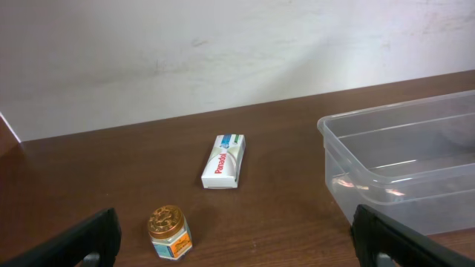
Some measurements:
Operator: I'm trying to figure out the layout here. Is the jar on the left or the right of the container at pixel (399, 145) in the photo?
A) left
B) right
Robot: A
Operator: Hey, in this wrist-cam shot, is the jar down or up from the white Panadol box at pixel (220, 177)?
A) down
B) up
Robot: A
Operator: Does the white Panadol box at pixel (220, 177) measure over 0.09 metres across?
A) Yes
B) No
Robot: B
Operator: The white Panadol box at pixel (220, 177): which way does the container at pixel (399, 145) have to move to get there, right or left?
A) right
B) left
Robot: B
Operator: Up or down: where is the jar in the image relative to the container at pixel (399, 145)?
A) down
B) up
Robot: A
